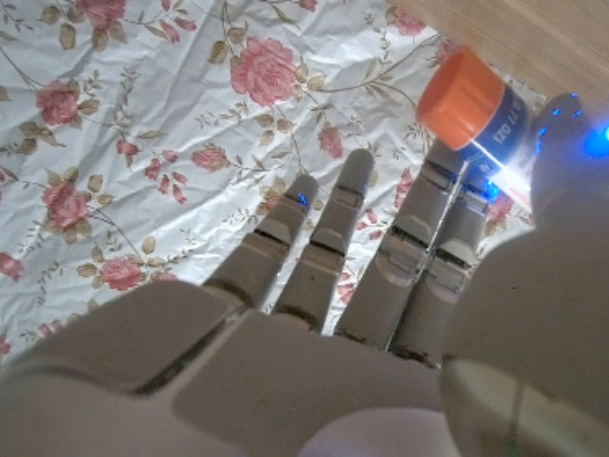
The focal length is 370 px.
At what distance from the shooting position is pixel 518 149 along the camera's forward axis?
11.6cm

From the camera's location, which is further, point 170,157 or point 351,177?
point 170,157

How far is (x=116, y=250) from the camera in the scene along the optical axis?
1.852 feet

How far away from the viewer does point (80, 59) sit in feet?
1.682

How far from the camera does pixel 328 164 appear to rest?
537mm

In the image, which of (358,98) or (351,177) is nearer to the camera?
(351,177)

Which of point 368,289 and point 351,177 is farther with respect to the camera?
point 351,177

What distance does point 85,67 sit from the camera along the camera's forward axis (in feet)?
1.686

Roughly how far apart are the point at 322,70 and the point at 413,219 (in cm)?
43.2

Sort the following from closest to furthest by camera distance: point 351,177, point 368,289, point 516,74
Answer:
point 368,289 → point 351,177 → point 516,74

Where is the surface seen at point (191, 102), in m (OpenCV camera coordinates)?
(-0.136, -0.148, 0.520)

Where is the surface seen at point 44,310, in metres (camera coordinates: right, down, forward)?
(-0.347, 0.108, 0.588)

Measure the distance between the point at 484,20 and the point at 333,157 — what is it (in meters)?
0.246

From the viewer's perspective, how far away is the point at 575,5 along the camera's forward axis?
288mm

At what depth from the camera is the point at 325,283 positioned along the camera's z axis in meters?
0.118

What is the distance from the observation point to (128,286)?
0.576 meters

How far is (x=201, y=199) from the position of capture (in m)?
0.550

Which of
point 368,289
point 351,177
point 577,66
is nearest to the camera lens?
point 368,289

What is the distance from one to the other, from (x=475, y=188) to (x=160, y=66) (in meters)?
0.481

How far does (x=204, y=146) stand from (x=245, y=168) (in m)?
0.056

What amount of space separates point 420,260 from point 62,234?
22.15 inches

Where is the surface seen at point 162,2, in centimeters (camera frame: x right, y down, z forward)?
(-15.9, -24.6, 49.5)

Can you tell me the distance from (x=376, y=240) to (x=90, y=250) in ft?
1.284
